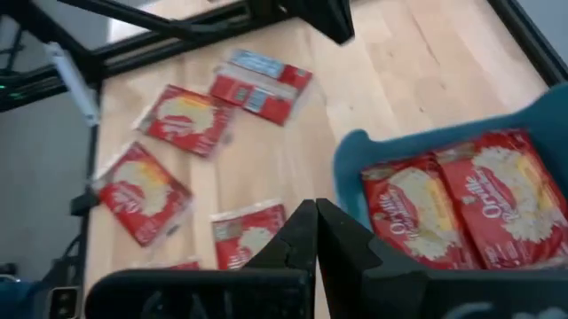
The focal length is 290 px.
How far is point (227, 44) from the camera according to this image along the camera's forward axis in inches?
21.66

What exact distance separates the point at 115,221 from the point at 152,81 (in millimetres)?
272

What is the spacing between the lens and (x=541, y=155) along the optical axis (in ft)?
1.107

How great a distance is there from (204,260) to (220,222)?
0.057m

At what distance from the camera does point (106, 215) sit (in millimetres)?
466

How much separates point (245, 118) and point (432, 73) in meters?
0.301

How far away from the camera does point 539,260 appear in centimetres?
29.6

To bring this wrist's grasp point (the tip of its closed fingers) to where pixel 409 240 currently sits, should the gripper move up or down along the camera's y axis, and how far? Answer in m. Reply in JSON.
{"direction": "down", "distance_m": 0.076}

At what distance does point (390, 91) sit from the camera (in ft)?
1.447

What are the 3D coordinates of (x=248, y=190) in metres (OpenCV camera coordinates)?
(-0.053, 0.043, 0.430)

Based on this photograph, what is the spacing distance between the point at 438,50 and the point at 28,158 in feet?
6.674

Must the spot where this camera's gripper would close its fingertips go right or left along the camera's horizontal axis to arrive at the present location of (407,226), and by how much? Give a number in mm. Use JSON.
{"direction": "right", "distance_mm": 138}

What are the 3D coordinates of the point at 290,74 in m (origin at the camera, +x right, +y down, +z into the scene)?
(0.010, -0.144, 0.479)

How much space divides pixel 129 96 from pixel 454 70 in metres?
0.574

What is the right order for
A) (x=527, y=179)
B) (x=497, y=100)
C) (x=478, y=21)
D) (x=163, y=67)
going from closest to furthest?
(x=527, y=179) → (x=497, y=100) → (x=478, y=21) → (x=163, y=67)

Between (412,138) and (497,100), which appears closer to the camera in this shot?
(412,138)

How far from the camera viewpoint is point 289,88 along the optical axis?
47.1cm

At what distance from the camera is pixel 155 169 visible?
18.20 inches

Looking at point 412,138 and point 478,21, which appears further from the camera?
point 478,21

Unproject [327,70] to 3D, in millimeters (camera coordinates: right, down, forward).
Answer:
(72, -152, 480)

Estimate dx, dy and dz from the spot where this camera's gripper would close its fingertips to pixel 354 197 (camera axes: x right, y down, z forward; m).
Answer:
(0.079, 0.027, 0.258)

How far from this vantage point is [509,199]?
1.037ft

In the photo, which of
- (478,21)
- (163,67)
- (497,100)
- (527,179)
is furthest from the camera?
(163,67)

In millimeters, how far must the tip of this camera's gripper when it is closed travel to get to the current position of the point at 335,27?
186

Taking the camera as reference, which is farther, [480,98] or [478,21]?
[478,21]

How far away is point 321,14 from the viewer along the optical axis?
235 millimetres

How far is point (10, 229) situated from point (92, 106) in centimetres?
141.2
